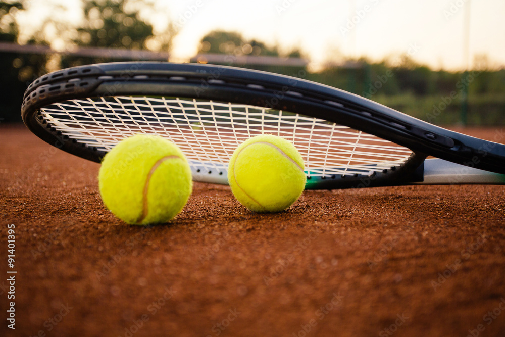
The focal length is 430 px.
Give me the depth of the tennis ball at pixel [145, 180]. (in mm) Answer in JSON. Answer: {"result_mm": 306}
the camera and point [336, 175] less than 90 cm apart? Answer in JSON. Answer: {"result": true}
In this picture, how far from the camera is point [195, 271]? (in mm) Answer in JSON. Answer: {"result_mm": 255}
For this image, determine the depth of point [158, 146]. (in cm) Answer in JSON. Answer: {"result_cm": 31.9}
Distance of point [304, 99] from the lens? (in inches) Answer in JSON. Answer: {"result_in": 10.7}
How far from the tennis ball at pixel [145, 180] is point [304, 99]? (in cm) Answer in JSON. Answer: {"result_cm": 12.5}
